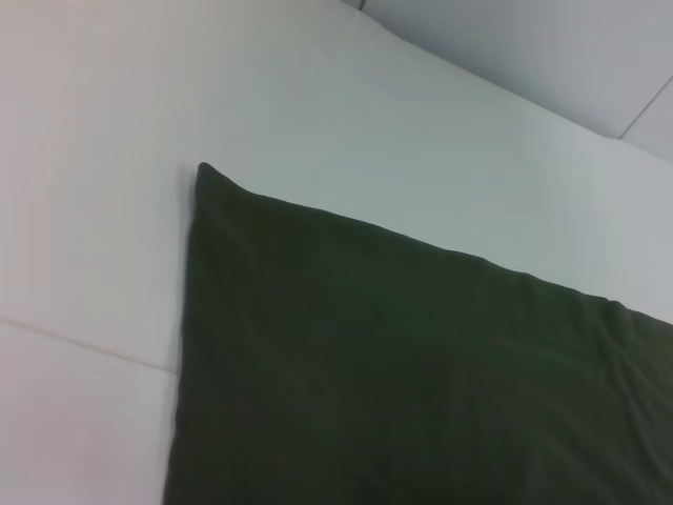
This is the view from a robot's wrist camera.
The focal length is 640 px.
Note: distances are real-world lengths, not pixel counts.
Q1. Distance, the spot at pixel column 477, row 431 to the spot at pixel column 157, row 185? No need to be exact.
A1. about 9 inches

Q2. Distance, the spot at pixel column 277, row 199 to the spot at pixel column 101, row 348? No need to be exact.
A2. about 7 inches

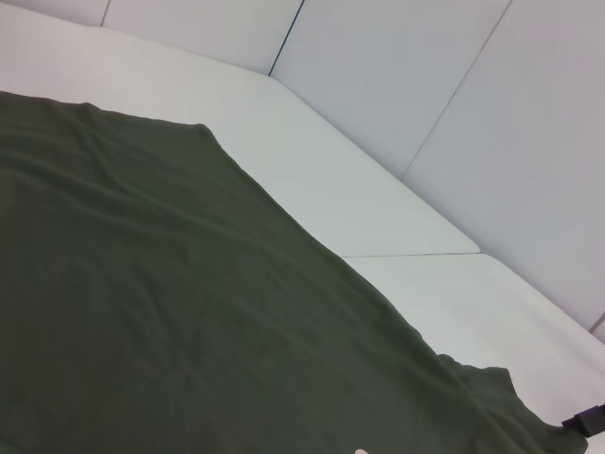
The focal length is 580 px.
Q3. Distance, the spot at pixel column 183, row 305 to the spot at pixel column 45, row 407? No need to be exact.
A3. about 5 inches

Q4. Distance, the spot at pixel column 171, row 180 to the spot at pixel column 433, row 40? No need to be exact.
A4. about 22 inches

